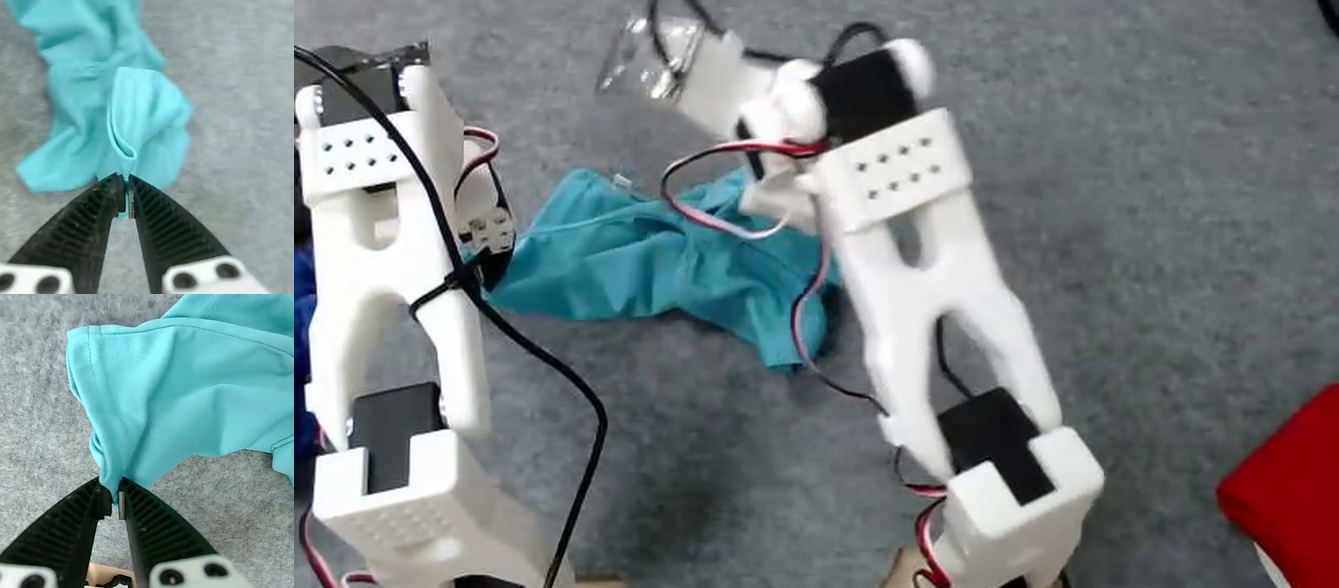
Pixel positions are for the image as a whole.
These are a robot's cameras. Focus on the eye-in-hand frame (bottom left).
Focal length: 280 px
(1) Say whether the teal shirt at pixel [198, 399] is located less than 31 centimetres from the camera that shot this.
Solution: Yes.
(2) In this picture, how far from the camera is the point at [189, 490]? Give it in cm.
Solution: 22.9 centimetres.
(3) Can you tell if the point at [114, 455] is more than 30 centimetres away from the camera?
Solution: No.
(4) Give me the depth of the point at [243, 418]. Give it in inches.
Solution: 6.6 inches.
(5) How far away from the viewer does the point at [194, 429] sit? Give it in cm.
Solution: 16.6 centimetres.
